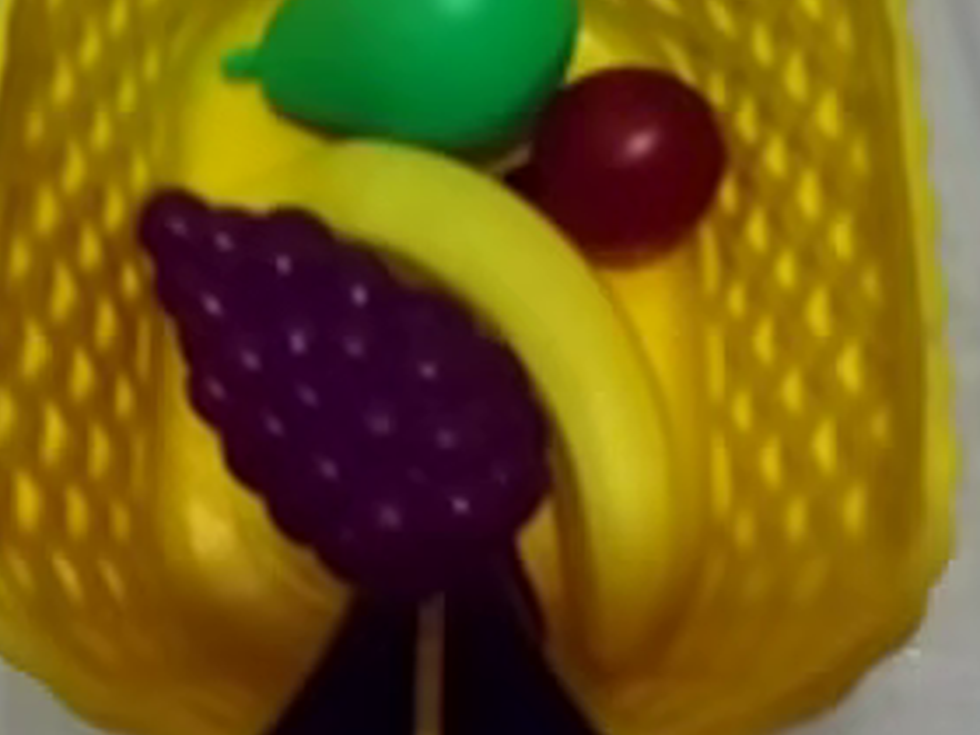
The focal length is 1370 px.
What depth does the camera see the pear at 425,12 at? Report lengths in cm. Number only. 29.6
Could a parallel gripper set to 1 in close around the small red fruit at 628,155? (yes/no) No.
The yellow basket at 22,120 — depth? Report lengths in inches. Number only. 9.7
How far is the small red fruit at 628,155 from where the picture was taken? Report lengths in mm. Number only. 308
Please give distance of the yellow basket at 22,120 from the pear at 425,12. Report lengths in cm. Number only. 9.4
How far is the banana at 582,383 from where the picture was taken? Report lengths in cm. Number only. 29.1
